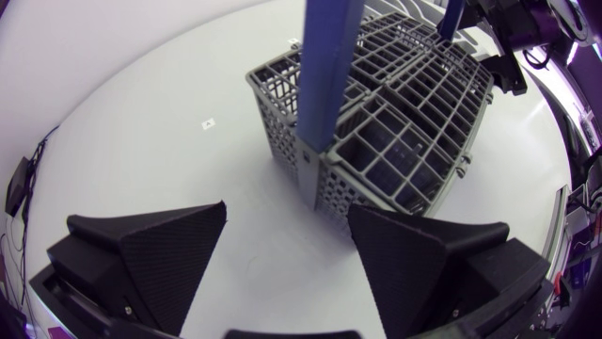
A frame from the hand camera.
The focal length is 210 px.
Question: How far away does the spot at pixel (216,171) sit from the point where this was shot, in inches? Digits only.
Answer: 9.5

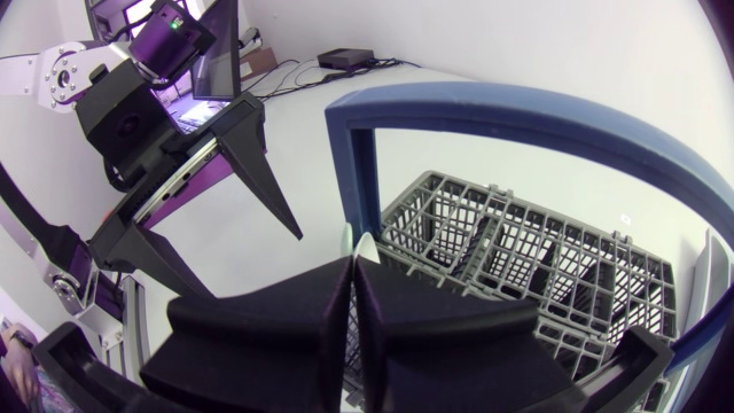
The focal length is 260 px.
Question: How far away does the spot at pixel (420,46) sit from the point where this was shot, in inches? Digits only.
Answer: 28.5

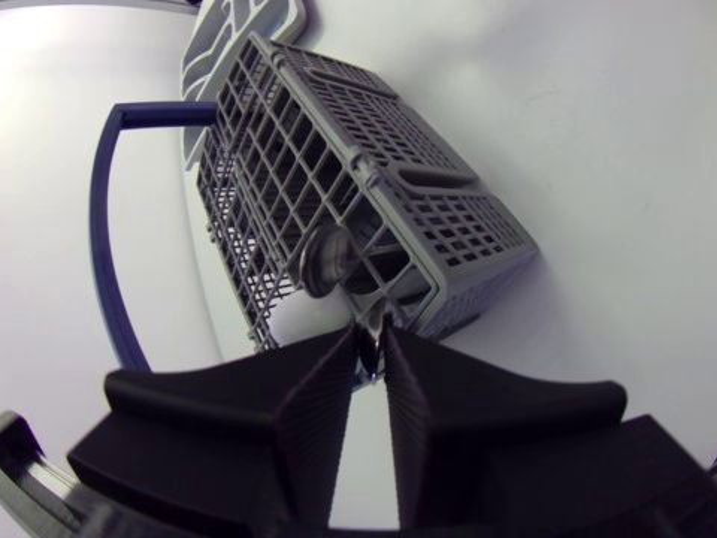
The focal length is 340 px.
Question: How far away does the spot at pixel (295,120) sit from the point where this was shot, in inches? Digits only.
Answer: 6.2

